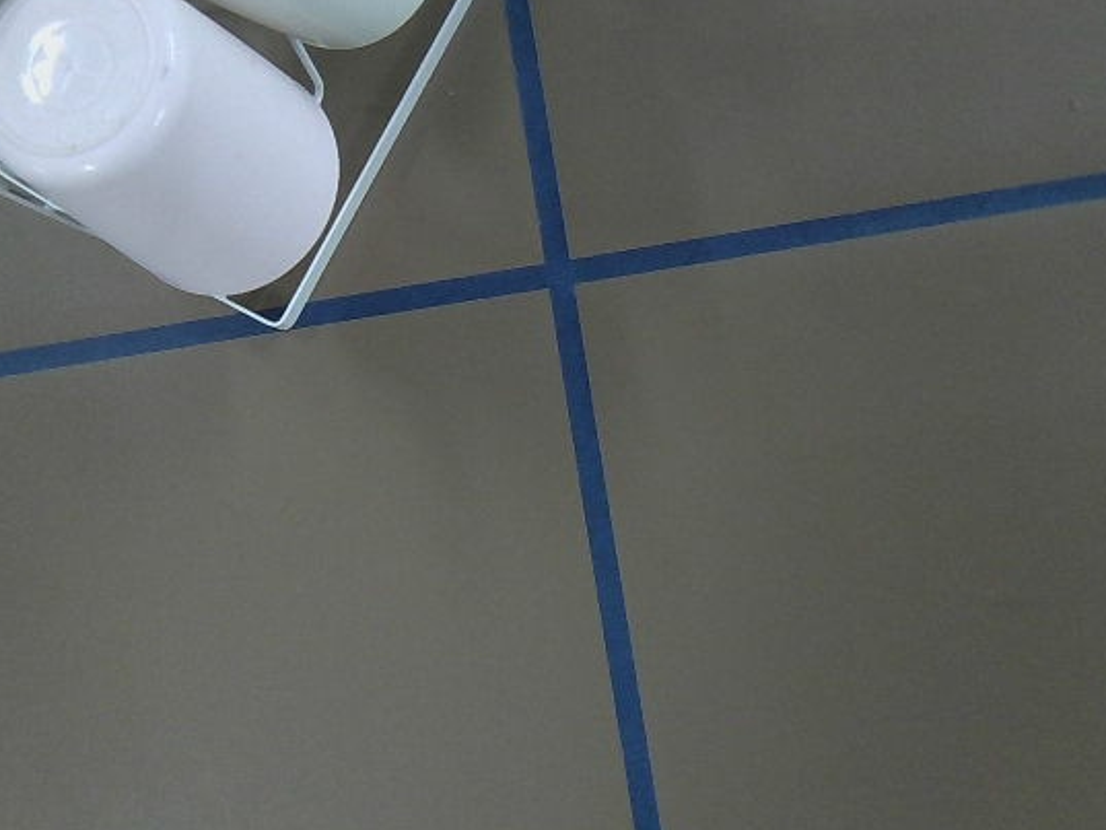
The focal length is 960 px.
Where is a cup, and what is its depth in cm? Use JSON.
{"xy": [130, 110], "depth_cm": 22.1}
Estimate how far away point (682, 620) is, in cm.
36.9
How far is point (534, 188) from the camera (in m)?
0.380
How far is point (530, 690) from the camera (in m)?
0.372
